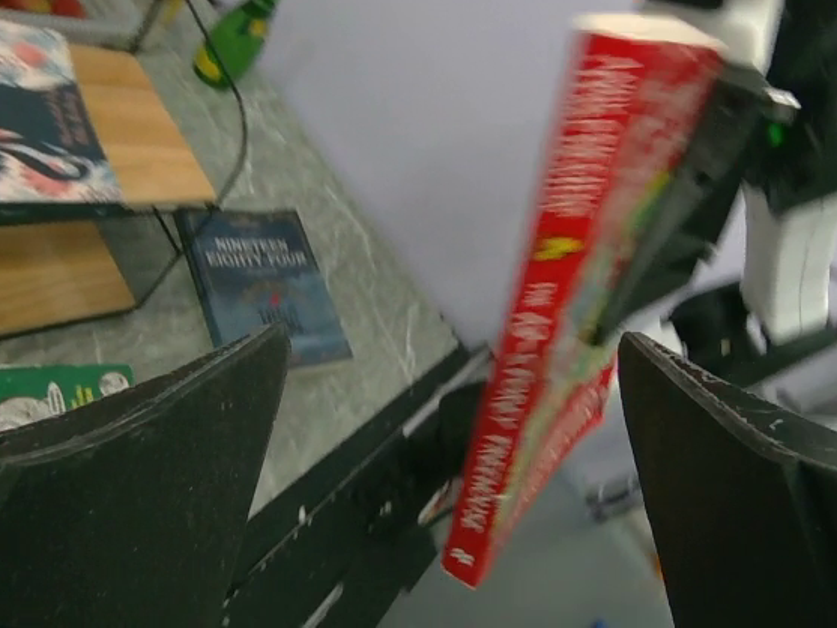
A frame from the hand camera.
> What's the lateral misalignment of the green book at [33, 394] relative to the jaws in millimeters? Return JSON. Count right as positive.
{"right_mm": -311}
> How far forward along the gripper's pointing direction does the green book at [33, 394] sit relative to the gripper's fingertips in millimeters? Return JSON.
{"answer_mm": 111}
